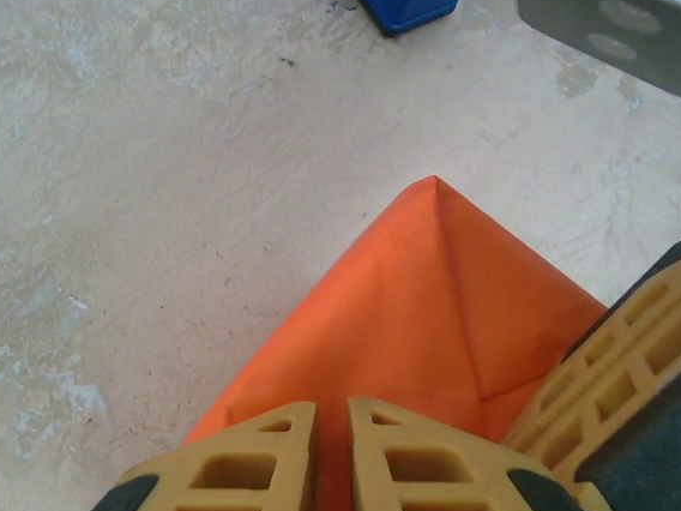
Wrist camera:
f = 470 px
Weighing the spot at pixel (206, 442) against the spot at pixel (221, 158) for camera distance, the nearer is the spot at pixel (206, 442).
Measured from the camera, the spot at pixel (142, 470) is 6.6 centimetres away.
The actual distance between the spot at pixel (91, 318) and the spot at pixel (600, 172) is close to 32.8 centimetres.
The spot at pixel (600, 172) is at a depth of 32.3 centimetres.
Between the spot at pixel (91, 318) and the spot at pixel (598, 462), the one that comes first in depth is the spot at pixel (598, 462).
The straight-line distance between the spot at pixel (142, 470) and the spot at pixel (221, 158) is 21.6 centimetres.
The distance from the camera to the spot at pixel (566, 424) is 8.5 centimetres.
